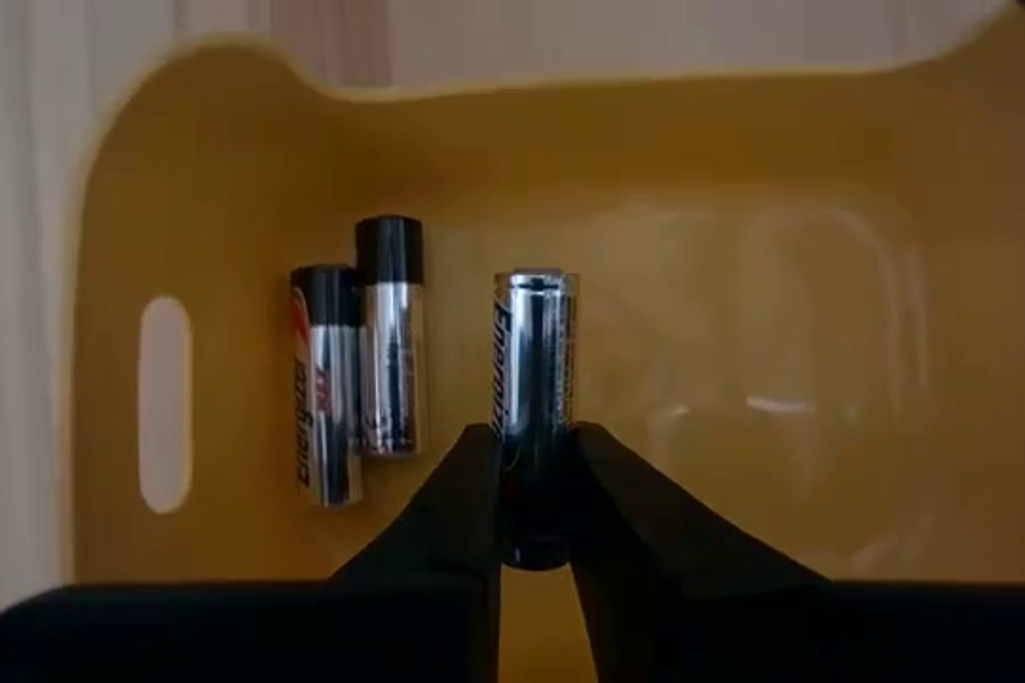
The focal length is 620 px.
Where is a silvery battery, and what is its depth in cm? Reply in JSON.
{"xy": [534, 293], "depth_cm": 9.9}
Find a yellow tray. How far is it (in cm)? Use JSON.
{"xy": [807, 224], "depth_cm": 12.9}
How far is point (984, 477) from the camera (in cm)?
12.2
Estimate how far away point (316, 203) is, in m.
0.127
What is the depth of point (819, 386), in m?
0.128
